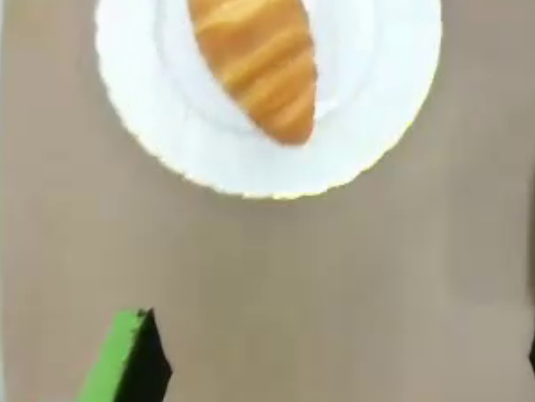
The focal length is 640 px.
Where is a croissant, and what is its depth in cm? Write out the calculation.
Position in the image: (251, 36)
Endpoints: (199, 52), (310, 26)
Size in pixels = sqrt((310 - 199)^2 + (52 - 26)^2) = 114 px
Physical size: about 6.8 cm
Distance = focal length * physical size / size in pixels = 640 * 6.8 / 114 = 38.2 cm
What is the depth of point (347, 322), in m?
0.414
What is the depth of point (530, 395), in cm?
42.4
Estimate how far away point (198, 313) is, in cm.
40.8
